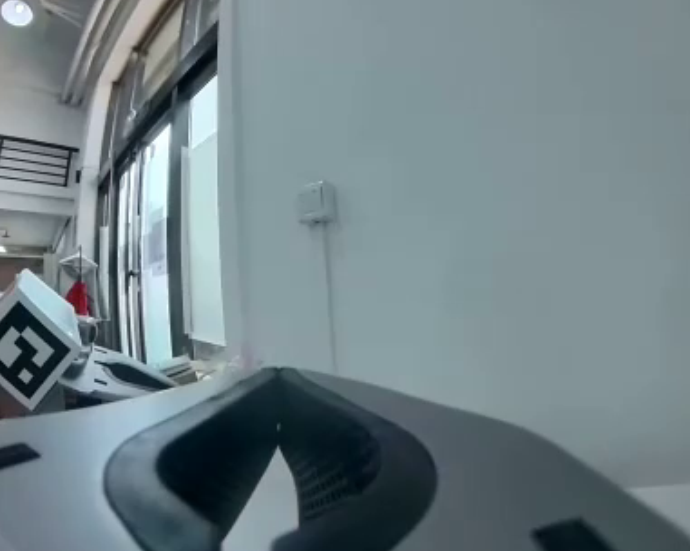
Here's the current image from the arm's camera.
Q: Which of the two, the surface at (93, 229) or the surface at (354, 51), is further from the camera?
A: The surface at (93, 229).
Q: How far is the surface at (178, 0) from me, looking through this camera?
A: Around 6.1 feet.
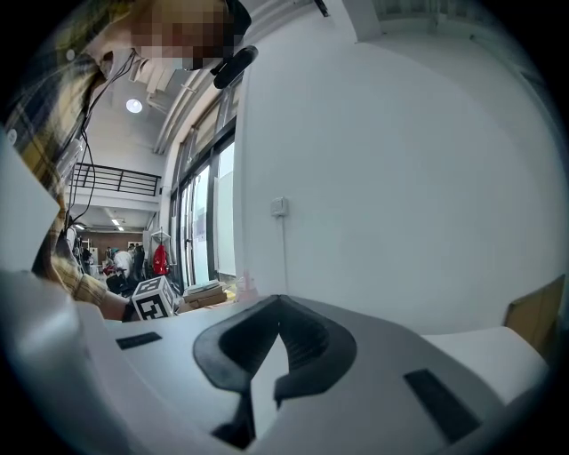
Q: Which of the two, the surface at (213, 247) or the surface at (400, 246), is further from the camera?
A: The surface at (213, 247).
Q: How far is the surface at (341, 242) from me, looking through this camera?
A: Around 1.7 feet.
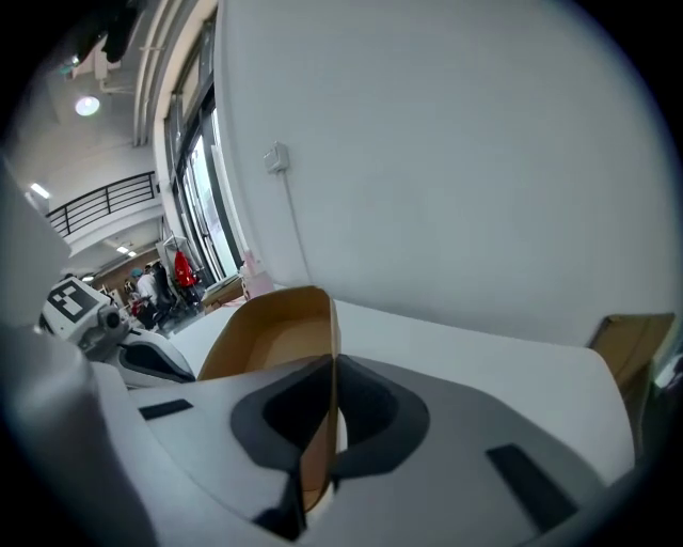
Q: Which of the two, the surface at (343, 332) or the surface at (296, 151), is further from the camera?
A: The surface at (296, 151).
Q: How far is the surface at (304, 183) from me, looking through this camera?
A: Around 1.6 feet.
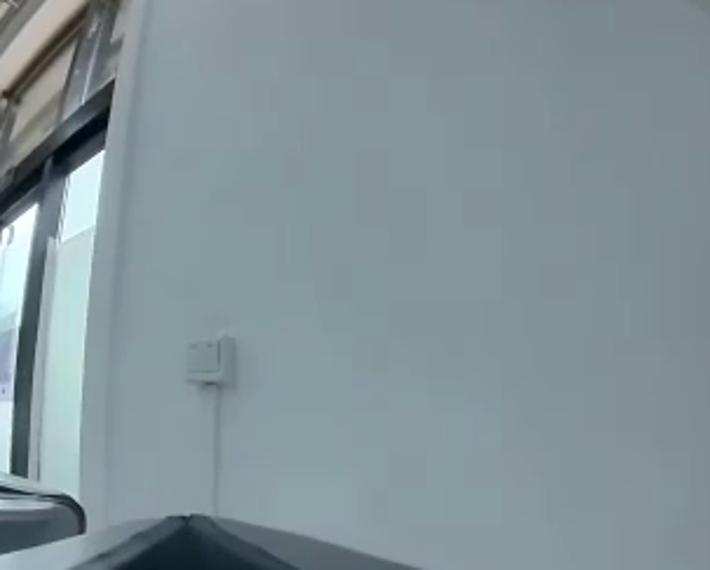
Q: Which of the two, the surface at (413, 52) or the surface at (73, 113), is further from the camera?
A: The surface at (73, 113).
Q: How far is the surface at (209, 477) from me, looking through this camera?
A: Around 1.7 feet.
